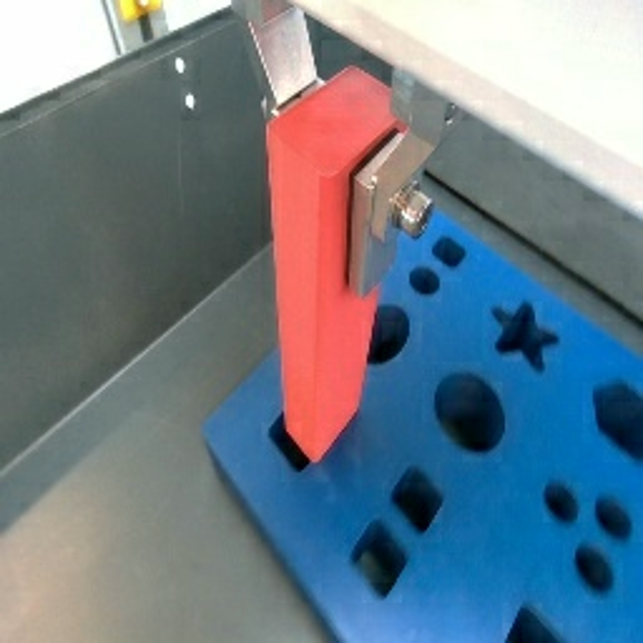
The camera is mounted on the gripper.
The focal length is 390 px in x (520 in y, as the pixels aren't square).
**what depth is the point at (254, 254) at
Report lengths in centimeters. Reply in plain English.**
Relative to the camera, the point at (254, 254) sits at a depth of 37.2 cm.

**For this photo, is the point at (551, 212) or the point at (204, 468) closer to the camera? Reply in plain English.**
Of the two, the point at (551, 212) and the point at (204, 468), the one nearest the camera is the point at (204, 468).

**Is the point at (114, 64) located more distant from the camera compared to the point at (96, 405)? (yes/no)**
No

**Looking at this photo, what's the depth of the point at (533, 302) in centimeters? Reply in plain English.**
The range from the camera to the point at (533, 302) is 27.9 cm.

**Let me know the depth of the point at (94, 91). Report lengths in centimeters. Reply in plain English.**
From where the picture was taken, the point at (94, 91) is about 24.6 cm away.

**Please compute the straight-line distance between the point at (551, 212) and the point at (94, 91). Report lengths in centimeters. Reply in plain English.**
The point at (551, 212) and the point at (94, 91) are 38.2 cm apart.

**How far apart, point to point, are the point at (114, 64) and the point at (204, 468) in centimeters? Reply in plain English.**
The Euclidean distance from the point at (114, 64) to the point at (204, 468) measures 21.1 cm.

